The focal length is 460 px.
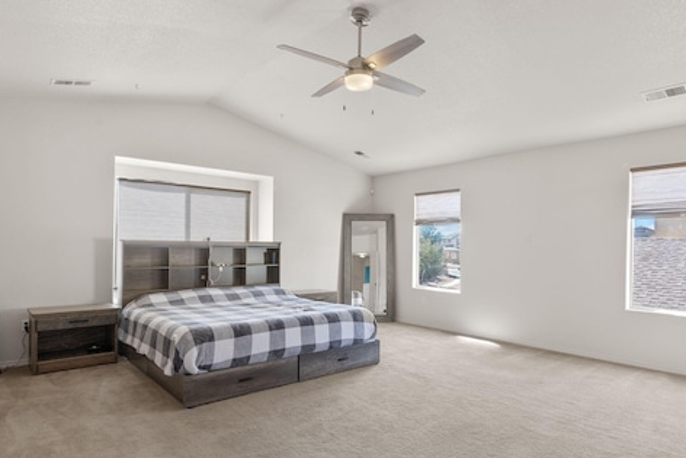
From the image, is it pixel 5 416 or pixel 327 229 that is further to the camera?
pixel 327 229

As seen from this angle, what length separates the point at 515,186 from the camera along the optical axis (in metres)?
5.81

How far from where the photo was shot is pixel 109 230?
17.9ft

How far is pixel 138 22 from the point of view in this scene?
352 centimetres

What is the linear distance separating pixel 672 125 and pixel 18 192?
262 inches

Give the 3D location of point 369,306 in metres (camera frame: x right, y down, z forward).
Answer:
(0.46, 1.27, 7.45)

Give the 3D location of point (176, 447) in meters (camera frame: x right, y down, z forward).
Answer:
(-1.03, 1.36, 2.87)

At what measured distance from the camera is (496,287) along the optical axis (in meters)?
5.95

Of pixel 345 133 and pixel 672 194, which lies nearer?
pixel 672 194

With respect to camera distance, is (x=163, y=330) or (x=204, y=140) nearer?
(x=163, y=330)

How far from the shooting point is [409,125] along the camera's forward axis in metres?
5.59

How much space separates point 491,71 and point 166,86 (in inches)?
133

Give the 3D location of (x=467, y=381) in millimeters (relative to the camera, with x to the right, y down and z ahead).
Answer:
(1160, 1421, 4122)

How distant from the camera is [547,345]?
5344 millimetres

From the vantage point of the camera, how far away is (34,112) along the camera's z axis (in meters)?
5.11

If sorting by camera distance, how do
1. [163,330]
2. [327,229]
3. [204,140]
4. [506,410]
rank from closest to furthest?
1. [506,410]
2. [163,330]
3. [204,140]
4. [327,229]

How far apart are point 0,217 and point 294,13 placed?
3.66 m

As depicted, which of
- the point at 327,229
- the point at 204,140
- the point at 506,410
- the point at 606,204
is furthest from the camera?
the point at 327,229

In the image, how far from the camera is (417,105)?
5025 mm

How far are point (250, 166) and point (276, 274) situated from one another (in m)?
1.55

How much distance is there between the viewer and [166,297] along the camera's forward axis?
533cm

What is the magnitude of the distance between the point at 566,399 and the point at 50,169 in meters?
5.58

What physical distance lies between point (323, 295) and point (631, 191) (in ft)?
13.4
